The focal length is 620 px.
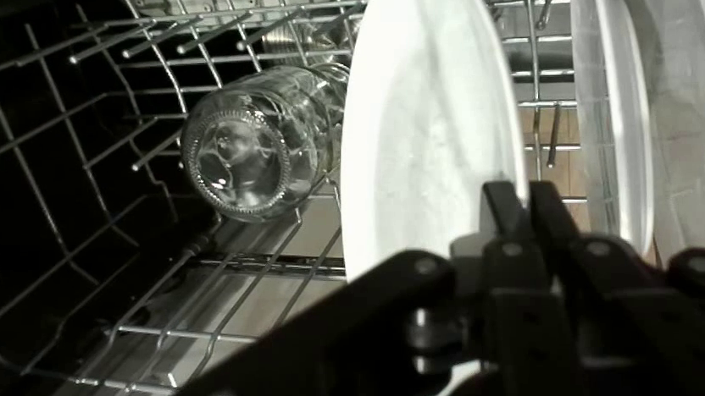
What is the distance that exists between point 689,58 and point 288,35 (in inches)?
12.52

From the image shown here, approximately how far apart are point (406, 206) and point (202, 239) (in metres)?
0.329

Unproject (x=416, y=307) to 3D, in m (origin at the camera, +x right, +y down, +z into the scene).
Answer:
(0.012, 0.020, 0.114)

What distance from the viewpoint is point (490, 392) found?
8.8cm

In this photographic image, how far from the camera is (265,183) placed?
1.086 feet

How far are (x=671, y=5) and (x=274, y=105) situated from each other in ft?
0.639

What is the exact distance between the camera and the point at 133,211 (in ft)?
1.947

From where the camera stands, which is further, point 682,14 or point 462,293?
point 682,14

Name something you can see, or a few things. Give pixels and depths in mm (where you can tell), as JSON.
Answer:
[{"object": "white plate", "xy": [425, 106], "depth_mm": 265}, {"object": "clear glass jar", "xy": [243, 147]}]

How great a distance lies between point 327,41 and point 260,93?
16.4cm

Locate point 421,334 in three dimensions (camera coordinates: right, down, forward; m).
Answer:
(0.013, 0.026, 0.121)

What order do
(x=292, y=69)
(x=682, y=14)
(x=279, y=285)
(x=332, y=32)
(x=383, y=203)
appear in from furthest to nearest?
(x=279, y=285)
(x=332, y=32)
(x=292, y=69)
(x=383, y=203)
(x=682, y=14)

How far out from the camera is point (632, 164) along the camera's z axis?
227 millimetres

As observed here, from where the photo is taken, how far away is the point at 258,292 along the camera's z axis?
551mm

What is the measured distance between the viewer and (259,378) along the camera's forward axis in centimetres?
9.4

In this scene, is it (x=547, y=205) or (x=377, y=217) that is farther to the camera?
(x=377, y=217)

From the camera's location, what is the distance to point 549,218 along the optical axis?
0.479 feet

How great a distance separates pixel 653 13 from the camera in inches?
10.51
